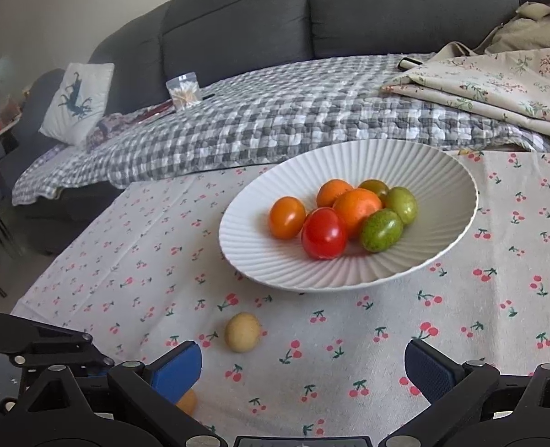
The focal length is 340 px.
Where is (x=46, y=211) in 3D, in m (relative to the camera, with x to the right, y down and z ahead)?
(-0.764, -0.062, 0.957)

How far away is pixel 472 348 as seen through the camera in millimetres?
166

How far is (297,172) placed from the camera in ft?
1.16

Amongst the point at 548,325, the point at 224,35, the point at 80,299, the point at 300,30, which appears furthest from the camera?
the point at 224,35

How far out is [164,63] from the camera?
1139mm

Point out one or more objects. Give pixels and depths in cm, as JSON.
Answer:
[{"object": "grey sofa", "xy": [349, 5], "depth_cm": 74.8}, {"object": "pale kiwi", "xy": [243, 331], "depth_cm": 21.6}, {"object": "white ribbed plate", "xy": [441, 166], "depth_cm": 27.3}, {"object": "checked quilt", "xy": [258, 129], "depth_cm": 48.0}]

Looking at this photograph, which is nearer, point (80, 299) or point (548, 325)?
point (548, 325)

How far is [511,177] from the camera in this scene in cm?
27.2

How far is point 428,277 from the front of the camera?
0.23m

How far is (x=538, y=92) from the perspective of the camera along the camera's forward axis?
333 mm

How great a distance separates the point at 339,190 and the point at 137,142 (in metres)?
0.50

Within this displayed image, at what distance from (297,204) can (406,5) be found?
2.309 ft

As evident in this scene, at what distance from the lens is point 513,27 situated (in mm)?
468

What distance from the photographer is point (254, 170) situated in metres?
0.46

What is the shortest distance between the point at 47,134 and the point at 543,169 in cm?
171.3

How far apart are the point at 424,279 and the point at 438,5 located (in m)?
0.74

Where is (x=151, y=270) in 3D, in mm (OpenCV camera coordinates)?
(-135, 49, 353)

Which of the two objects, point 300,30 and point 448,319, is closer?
point 448,319
